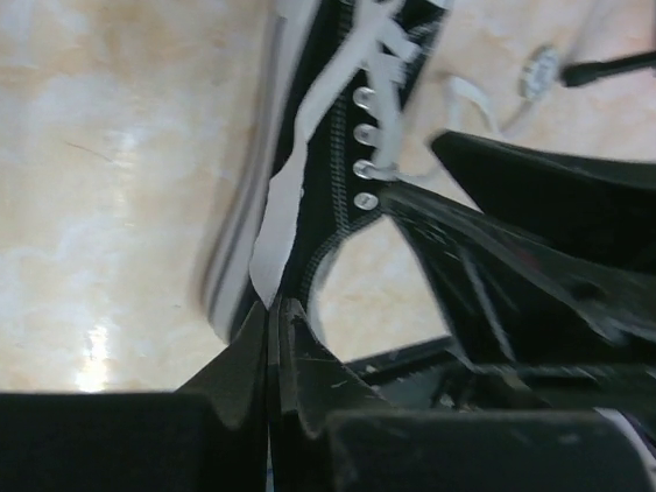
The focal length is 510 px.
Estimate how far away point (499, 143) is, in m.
0.197
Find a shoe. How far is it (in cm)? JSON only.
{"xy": [360, 12], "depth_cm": 20.5}
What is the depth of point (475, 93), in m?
0.342
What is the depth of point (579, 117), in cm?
44.8
